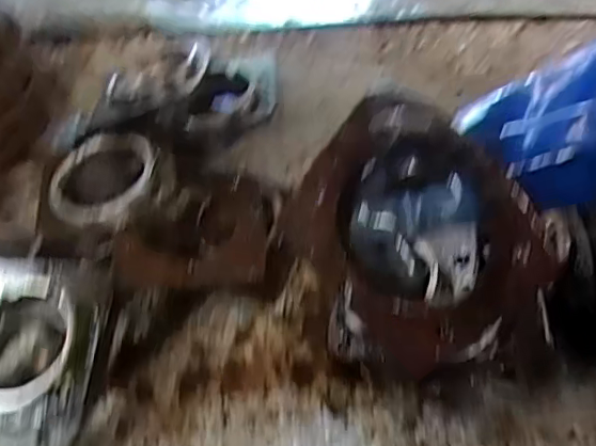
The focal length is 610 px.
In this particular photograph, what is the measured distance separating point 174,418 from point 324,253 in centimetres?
26.5

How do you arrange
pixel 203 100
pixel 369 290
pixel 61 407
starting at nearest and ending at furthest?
pixel 369 290
pixel 61 407
pixel 203 100

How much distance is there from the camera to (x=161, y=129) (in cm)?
69.1

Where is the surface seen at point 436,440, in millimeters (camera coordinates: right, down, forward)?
(118, 186, 526)

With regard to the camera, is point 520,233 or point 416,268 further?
point 416,268

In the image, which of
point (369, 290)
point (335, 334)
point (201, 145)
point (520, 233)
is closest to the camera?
point (520, 233)

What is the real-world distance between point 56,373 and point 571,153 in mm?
456

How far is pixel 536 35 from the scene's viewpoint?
0.793 meters

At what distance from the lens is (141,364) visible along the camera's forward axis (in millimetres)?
610

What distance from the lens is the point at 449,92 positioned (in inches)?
30.44

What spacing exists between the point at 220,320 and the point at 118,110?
0.259 meters

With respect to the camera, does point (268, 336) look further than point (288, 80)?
No

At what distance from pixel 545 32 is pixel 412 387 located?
1.667 ft

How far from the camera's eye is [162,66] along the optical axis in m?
0.735

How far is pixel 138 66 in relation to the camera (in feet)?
2.412

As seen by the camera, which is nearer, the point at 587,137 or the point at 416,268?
the point at 587,137

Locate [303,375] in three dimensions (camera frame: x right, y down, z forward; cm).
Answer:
(0.6, 14.8, 59.7)

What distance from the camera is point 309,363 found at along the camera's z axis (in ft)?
1.960

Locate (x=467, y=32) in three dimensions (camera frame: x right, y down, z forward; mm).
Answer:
(216, -243, 782)

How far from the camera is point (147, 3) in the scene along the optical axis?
905 mm

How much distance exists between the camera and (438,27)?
78.4cm

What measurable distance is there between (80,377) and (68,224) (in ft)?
0.532

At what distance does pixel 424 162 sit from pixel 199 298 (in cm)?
31.5
